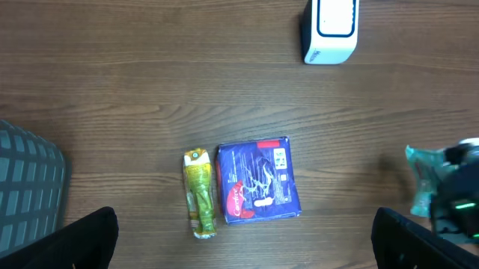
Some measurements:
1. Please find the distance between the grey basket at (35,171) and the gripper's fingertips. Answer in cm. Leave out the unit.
34.5
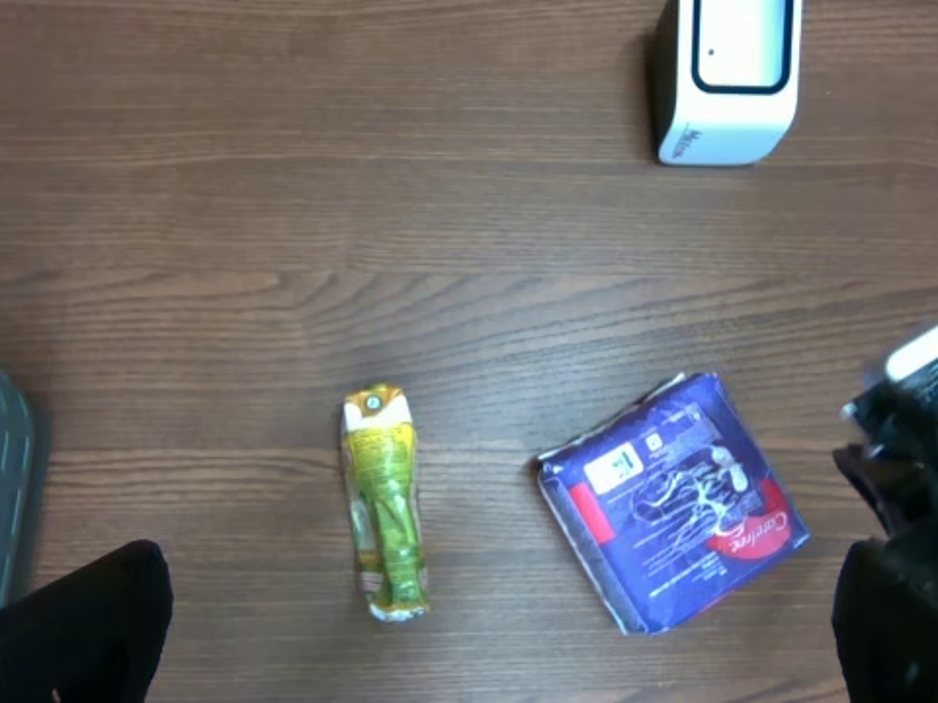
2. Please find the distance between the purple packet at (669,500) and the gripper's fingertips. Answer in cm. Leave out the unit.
31.3
